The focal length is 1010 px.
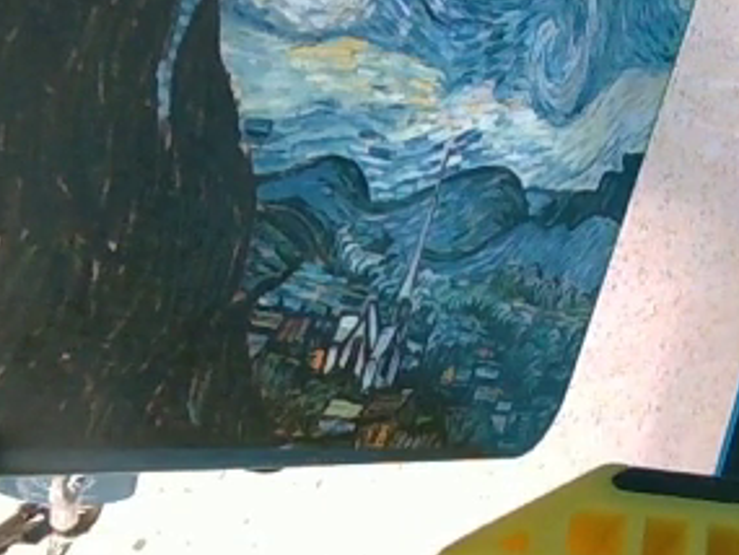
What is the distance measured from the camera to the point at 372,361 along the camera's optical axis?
138 mm

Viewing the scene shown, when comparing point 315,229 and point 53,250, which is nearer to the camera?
point 53,250

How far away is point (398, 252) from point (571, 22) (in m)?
0.050

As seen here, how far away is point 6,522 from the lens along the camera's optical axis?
196 mm

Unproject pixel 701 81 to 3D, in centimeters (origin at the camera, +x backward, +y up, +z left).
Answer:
(-44.2, 8.9, -15.0)

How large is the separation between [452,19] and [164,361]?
0.058 metres

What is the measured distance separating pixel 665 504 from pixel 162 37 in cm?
12.2

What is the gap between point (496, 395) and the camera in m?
0.174

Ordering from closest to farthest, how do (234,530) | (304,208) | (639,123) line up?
(304,208) → (639,123) → (234,530)

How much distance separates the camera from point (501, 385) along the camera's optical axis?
0.174 m

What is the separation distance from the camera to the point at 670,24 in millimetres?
186

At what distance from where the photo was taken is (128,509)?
221 millimetres

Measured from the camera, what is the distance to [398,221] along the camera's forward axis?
5.23 inches

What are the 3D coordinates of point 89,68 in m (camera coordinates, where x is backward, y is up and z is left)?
(-0.089, 0.018, 0.024)

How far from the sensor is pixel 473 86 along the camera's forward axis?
0.139 m

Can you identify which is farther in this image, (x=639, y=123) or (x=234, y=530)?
(x=234, y=530)

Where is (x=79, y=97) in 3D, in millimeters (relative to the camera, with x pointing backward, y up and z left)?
(-89, 15, 24)

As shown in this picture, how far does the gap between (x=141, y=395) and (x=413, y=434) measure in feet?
0.195

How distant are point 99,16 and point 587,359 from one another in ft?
1.163

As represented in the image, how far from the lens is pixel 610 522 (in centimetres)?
17.4

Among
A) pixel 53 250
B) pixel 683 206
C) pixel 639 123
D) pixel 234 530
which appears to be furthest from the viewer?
pixel 683 206

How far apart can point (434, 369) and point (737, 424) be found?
0.652 meters
